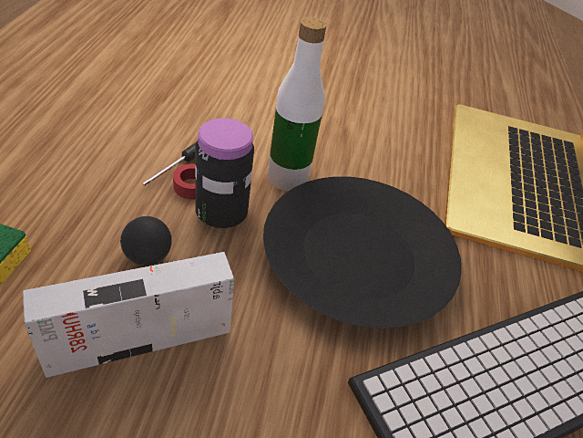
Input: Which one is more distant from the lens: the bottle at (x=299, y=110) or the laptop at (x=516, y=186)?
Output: laptop
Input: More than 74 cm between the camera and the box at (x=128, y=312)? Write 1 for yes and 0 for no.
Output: 0
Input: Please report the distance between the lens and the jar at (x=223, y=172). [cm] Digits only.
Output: 60.0
